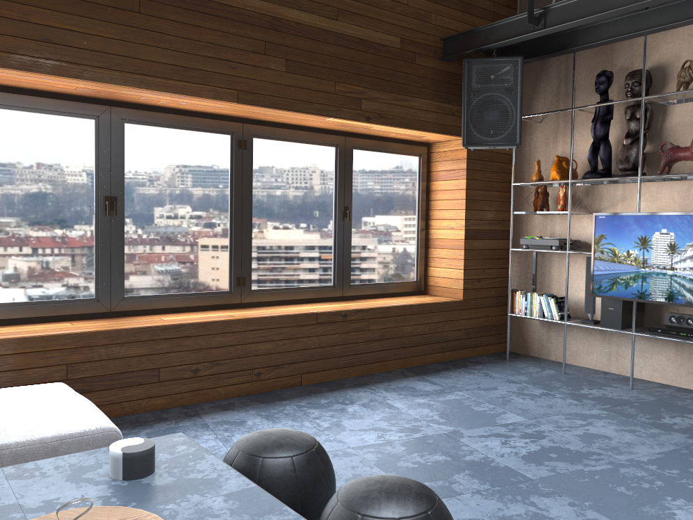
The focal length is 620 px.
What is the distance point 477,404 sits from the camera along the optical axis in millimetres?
4098

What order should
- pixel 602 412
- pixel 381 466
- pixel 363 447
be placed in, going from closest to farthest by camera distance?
pixel 381 466 → pixel 363 447 → pixel 602 412

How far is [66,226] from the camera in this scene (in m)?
3.89

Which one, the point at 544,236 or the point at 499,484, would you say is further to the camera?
the point at 544,236

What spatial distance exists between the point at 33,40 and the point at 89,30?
31cm

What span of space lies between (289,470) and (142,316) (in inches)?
100.0

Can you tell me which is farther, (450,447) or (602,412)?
(602,412)

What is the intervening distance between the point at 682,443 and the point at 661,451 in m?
0.22

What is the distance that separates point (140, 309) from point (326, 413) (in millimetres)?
1465

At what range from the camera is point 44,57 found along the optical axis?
10.9 ft

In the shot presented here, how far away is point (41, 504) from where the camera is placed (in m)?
1.60

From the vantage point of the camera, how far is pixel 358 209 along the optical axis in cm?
531

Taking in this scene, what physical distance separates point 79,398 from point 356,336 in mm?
2555

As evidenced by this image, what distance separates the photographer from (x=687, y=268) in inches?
162

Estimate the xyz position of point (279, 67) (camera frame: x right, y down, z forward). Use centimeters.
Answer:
(-46, -132, 422)

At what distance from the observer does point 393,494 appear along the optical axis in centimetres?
163

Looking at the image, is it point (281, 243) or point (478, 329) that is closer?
point (281, 243)

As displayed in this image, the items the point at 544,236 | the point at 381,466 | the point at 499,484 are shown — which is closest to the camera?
the point at 499,484

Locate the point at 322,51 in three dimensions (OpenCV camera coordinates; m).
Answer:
(-0.17, -1.50, 4.43)

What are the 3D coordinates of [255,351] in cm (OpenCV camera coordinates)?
(-62, 63, 423)

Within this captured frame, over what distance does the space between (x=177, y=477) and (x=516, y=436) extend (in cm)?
225

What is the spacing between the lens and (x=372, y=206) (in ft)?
17.7

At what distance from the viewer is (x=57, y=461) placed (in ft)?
6.18
